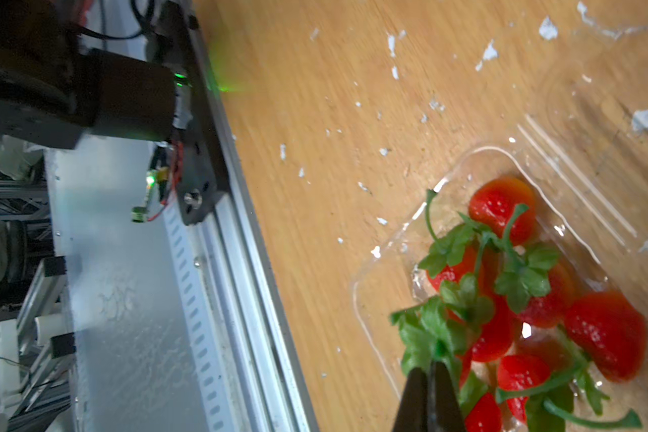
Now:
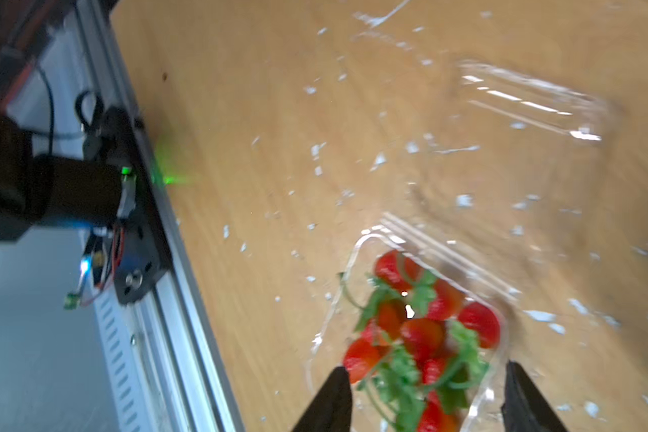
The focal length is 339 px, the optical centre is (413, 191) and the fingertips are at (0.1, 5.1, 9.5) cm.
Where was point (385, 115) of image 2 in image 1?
out of view
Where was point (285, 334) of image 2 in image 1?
[348, 285]
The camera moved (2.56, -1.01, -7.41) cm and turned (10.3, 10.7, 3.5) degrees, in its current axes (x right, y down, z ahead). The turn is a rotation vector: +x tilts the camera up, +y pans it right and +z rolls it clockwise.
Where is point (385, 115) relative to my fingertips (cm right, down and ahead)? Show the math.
Match in image 1: out of view, so can't triangulate
Estimated depth ≈ 24.1 cm
Right of the camera ≈ -2.0 cm
Down from the camera ≈ -5.1 cm
Offset = (right, down, depth) − fingertips = (-2.0, -5.1, 24.1) − (0.1, 5.1, 9.5) = (-2.1, -10.2, 14.6) cm
Between the fingers? no
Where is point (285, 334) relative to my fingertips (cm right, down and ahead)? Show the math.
Match in image 1: (348, 285)
Lens distortion: small, but non-square pixels can throw off triangulation
Estimated depth ≈ 25.4 cm
Right of the camera ≈ -9.6 cm
Down from the camera ≈ 10.0 cm
Offset = (right, down, depth) − fingertips = (-9.6, 10.0, 25.4) − (0.1, 5.1, 9.5) = (-9.7, 4.9, 15.9) cm
Between the fingers? no
